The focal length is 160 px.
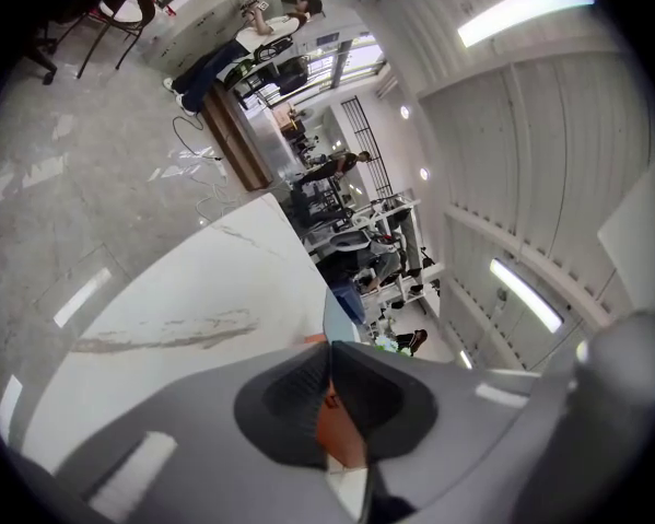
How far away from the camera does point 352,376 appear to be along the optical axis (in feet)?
0.266

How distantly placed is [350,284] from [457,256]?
2.781 metres

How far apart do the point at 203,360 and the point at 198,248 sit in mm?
107

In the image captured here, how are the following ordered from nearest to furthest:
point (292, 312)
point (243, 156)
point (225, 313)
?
point (225, 313), point (292, 312), point (243, 156)

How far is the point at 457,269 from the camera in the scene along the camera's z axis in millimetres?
3220

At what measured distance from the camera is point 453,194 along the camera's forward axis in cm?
240.9

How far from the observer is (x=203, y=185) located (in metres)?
1.134

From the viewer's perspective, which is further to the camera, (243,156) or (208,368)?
(243,156)

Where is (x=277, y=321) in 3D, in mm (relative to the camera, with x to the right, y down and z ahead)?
(-73, 86, 226)

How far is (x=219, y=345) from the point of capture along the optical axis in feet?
0.407

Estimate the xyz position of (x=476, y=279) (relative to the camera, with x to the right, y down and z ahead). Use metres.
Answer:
(2.954, 0.344, 2.629)

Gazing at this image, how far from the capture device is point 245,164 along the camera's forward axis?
1777mm

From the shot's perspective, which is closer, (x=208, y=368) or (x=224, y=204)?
(x=208, y=368)

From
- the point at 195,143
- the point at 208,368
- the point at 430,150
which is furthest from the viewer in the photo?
the point at 430,150

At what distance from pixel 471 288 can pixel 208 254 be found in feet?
13.914

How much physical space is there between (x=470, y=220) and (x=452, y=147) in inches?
45.93

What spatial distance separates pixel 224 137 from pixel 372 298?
3829mm

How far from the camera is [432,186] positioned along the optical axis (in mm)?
2510

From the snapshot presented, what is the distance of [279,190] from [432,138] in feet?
8.491

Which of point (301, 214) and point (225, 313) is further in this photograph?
point (301, 214)

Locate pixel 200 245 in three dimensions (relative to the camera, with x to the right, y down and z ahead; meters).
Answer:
(-0.133, -0.017, 0.147)

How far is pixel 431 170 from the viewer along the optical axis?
2331 mm

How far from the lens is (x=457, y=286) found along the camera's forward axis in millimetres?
3331
